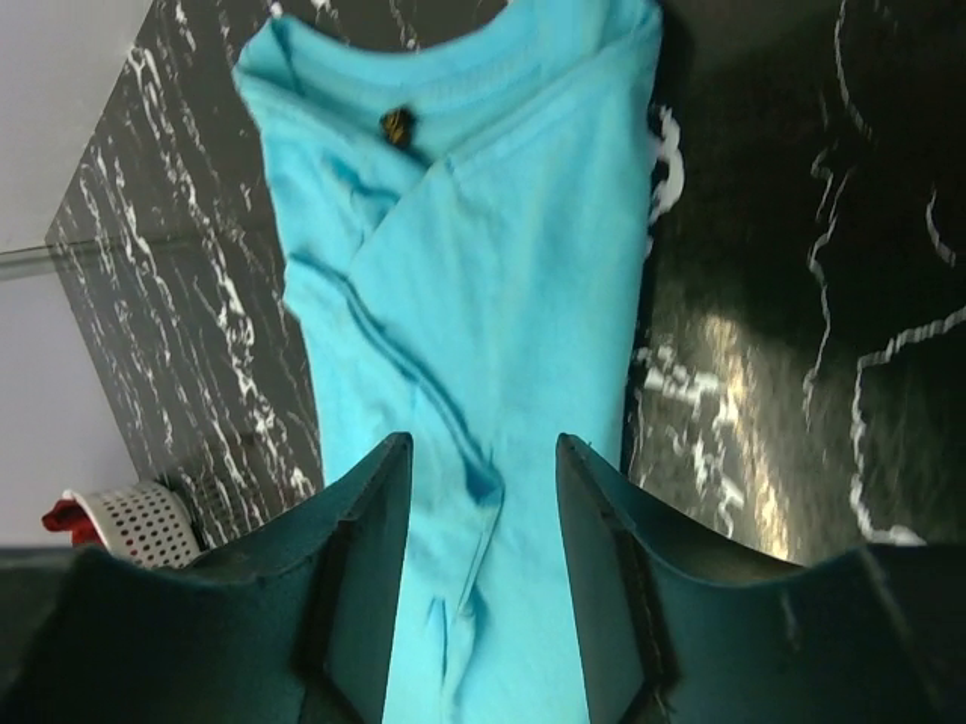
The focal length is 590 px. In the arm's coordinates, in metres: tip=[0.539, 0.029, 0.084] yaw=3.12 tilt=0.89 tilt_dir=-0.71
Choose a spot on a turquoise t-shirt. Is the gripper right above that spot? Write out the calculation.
Turquoise t-shirt: pixel (485, 272)
Going straight down, the gripper lands at: (619, 377)
Offset right in the image ≈ -0.055 m
Offset up in the image ≈ 0.028 m
Image right, in the arm's axes = (cos(yaw), sin(yaw)) = (cos(3.12), sin(3.12)) = (-1.000, 0.022)
Image up, in the arm's axes = (-sin(yaw), cos(yaw)) = (-0.022, -1.000)
Move = offset right × image right + offset up × image up = -0.055 × (-1.000, 0.022) + 0.028 × (-0.022, -1.000) = (0.054, -0.029) m
New position = tip + move = (0.539, 0.029) + (0.054, -0.029) = (0.593, 0.000) m
Distance to move = √(0.054² + (-0.029)²) = 0.061 m
Lined up (within 0.02 m)? 0.061 ≥ 0.02, so no
